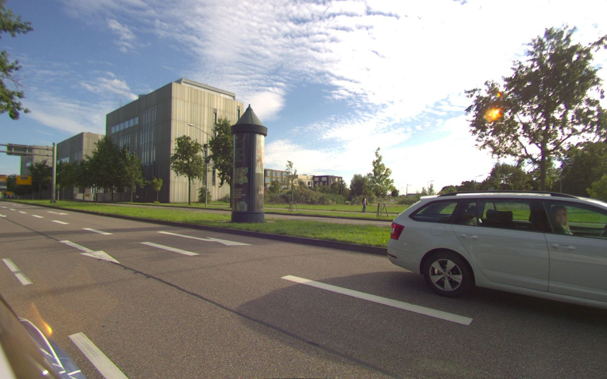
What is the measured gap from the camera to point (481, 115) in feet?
61.6

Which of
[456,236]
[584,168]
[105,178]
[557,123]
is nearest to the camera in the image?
[456,236]

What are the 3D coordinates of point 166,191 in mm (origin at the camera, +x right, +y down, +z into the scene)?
(-26490, 523, 62952)

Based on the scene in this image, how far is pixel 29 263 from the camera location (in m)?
6.73

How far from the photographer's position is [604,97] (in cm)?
1519

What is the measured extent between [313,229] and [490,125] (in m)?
16.2

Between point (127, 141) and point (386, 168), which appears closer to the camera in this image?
point (386, 168)

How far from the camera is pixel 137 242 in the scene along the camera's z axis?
9.57 m

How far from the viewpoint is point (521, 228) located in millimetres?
3906

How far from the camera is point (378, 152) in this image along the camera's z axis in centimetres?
2453

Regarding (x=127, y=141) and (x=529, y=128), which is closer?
(x=529, y=128)

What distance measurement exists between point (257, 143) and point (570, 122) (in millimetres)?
16980

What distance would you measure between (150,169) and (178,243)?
64981mm

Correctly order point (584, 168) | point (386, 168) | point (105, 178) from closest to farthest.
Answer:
point (386, 168) → point (105, 178) → point (584, 168)

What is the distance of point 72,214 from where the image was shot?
22.9 m

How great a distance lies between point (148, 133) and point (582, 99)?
72341mm

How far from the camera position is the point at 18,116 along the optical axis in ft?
46.3

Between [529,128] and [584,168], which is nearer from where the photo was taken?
[529,128]

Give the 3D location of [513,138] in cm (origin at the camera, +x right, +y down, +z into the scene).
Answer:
(1252, -280, 1835)

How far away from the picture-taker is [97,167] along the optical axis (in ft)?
198

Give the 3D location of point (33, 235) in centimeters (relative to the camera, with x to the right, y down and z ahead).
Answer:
(-961, 167, 1142)

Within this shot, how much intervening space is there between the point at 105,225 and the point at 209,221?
17.2 ft

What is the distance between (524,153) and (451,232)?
20459mm
